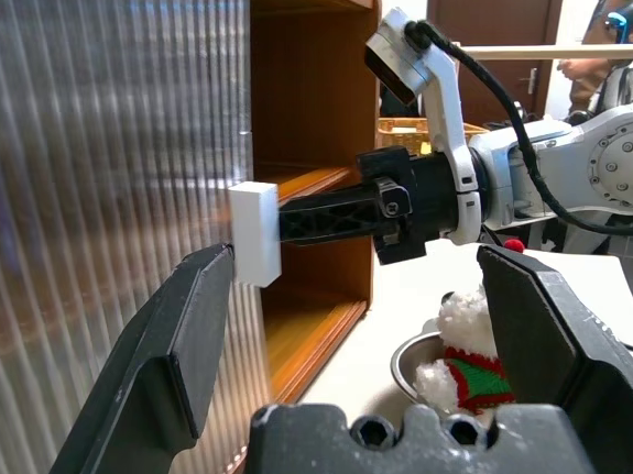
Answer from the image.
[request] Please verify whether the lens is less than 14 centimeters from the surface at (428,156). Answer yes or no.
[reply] No
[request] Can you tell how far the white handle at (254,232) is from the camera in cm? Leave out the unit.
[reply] 21.4
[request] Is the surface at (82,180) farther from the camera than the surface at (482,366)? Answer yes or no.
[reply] No
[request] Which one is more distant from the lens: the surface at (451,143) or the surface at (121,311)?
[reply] surface at (451,143)
